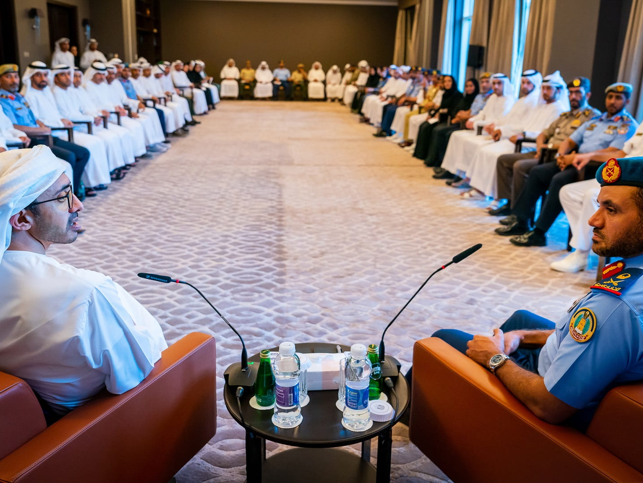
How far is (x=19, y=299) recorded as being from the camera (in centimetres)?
140

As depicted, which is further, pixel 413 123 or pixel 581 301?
pixel 413 123

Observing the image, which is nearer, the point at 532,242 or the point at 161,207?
the point at 532,242

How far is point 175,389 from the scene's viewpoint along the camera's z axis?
5.49 ft

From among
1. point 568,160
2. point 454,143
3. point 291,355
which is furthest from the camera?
point 454,143

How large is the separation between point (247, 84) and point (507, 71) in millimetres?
11403

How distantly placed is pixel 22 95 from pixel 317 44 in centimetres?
1627

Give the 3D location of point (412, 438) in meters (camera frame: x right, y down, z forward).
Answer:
(0.28, 0.61, 1.94)

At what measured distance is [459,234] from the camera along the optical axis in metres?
4.93

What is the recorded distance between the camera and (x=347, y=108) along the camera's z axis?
17257 mm

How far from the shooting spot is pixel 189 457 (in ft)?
5.96

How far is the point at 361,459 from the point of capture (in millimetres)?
1957

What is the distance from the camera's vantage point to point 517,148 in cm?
572

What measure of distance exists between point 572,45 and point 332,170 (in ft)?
10.2

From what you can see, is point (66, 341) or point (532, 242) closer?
point (66, 341)

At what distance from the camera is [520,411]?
148 centimetres

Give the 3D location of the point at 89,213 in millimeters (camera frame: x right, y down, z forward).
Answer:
(-1997, -244, 5357)

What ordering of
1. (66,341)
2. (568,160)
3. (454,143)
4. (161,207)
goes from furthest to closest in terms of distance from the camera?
1. (454,143)
2. (161,207)
3. (568,160)
4. (66,341)

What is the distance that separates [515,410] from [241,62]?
21047 millimetres

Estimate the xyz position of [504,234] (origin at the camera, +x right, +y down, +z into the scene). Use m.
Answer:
(1.44, -0.05, 4.94)

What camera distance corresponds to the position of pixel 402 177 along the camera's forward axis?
24.1ft

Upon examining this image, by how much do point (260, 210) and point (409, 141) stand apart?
4781 millimetres

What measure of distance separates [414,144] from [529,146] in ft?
12.7
